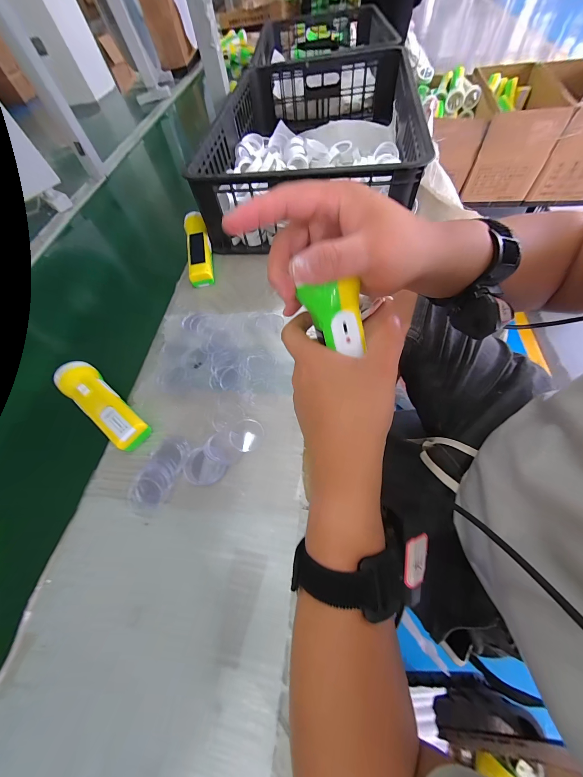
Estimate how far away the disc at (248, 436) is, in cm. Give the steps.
Edge pixels: (257, 421), (235, 449)
Physical span ≈ 4.6 cm
Span in the image = √((257 − 235)² + (449 − 421)²) = 36 px
Focal length ≈ 260 px
Depth = focal length × physical span / span in the image = 260 × 4.6 / 36 = 33.2 cm
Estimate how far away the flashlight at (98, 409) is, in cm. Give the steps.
Edge pixels: (62, 365), (141, 443)
Physical span ≈ 15.7 cm
Span in the image = √((141 − 62)² + (443 − 365)²) = 111 px
Depth = focal length × physical span / span in the image = 260 × 15.7 / 111 = 36.8 cm
